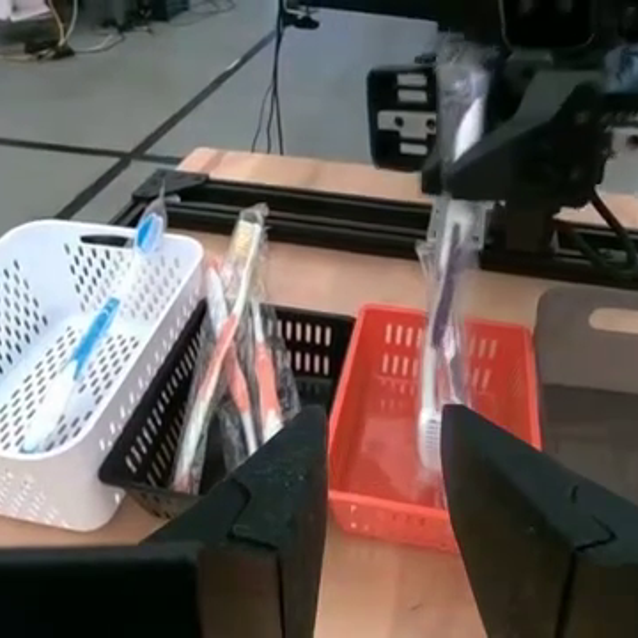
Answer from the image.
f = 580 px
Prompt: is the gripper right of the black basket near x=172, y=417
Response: Yes

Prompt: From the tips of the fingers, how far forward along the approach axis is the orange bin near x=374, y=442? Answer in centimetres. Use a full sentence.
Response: Depth-wise, along the approach, the orange bin near x=374, y=442 lies in front of the fingers by 22.7 cm.

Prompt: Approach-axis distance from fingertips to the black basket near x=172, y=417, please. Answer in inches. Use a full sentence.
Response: Along where the gripper points, the separation between its tips and the black basket near x=172, y=417 is 8.5 in.

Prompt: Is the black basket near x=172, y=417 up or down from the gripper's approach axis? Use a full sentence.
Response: In the end effector's frame, the vertical direction toward the black basket near x=172, y=417 is down.

